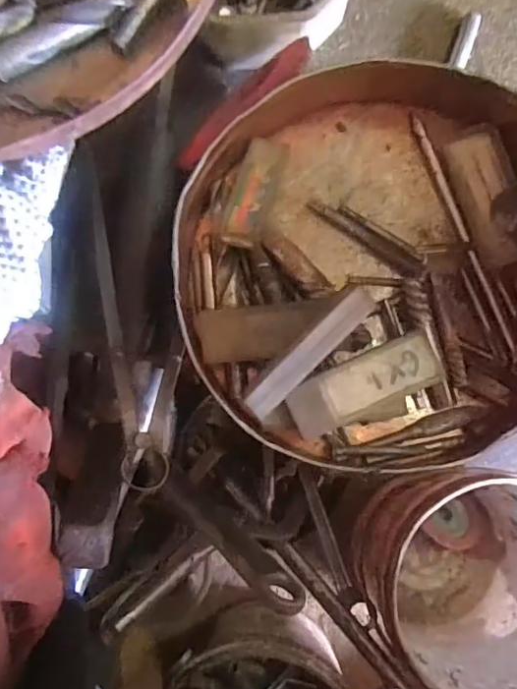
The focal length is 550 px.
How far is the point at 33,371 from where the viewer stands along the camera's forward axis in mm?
337

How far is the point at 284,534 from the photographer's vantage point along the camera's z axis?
21.98 inches

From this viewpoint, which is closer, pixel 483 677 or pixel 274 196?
pixel 274 196

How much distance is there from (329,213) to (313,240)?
1.7cm

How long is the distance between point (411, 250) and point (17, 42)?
8.26 inches

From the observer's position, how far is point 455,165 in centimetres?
30.3

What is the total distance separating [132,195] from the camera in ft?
1.094

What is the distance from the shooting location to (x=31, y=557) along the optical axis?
0.248 metres

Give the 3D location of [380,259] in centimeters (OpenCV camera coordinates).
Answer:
(6.7, -4.6, 30.9)

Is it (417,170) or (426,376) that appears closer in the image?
(426,376)

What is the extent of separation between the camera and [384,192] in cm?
31.3

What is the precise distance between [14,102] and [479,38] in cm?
31.0

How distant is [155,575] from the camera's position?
0.501m

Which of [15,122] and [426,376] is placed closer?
[15,122]

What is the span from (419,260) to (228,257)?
0.103 m

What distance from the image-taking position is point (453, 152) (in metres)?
0.304

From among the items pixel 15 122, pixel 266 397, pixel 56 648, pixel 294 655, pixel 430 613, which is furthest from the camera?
pixel 430 613

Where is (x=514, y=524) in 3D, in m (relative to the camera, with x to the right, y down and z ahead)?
(0.275, 0.196, 0.608)

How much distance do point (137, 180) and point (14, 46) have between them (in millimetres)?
128

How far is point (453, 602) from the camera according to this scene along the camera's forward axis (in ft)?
2.069

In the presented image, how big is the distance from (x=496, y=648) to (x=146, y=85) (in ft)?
1.959

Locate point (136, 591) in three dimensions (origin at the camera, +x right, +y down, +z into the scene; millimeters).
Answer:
(-114, 228, 492)

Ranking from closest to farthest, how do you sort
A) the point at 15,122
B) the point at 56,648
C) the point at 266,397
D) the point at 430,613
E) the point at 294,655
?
the point at 15,122, the point at 266,397, the point at 56,648, the point at 294,655, the point at 430,613
